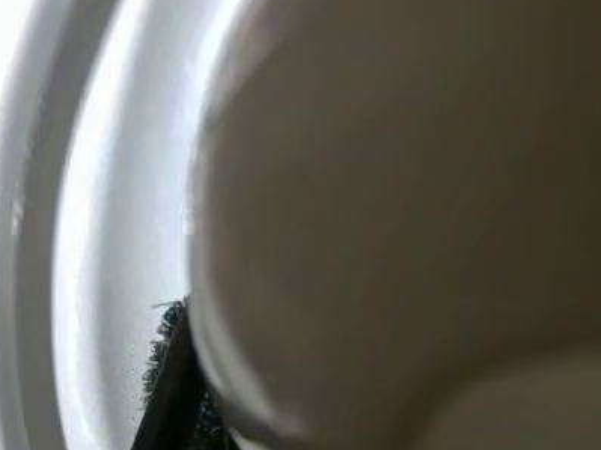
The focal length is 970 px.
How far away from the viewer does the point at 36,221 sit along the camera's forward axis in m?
0.32

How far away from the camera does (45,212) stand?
1.078 feet

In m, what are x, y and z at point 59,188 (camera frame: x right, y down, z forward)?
(-0.084, -0.012, 0.337)

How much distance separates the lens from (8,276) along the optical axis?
30.6cm

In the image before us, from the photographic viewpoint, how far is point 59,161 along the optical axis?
33.5cm

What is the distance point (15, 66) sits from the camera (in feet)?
0.97

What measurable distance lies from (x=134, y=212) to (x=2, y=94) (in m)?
0.09

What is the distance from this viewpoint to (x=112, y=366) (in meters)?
0.36

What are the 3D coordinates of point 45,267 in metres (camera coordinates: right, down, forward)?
(-0.088, 0.015, 0.331)

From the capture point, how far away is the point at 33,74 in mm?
304

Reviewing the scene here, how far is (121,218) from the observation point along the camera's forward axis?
1.204ft

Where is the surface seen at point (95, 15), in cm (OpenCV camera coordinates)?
(-6.8, -6.9, 32.9)

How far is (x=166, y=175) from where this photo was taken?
0.38 metres
